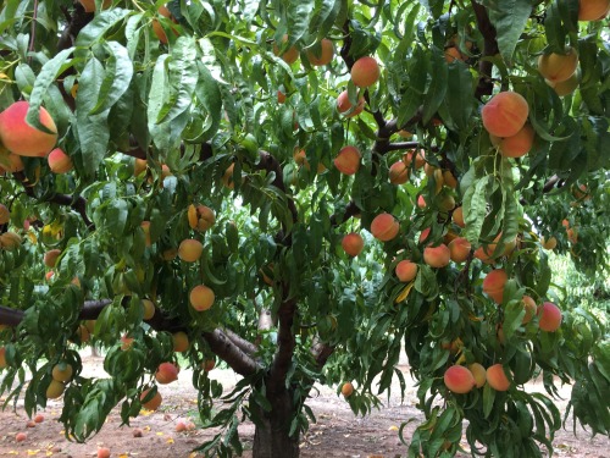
From the lens, the peach at pixel (505,114) is about 1.39 m away.
The distance of the peach at pixel (505,114) from point (321,11) is about 0.33 m.
Out of point (431,62) and point (321,11), closest to the camera is point (321,11).
Relative to the camera, point (514,145) sits at a depth of 1.42 m.
A string stretched from point (569,127) to point (431,62) would measure 0.25 m.
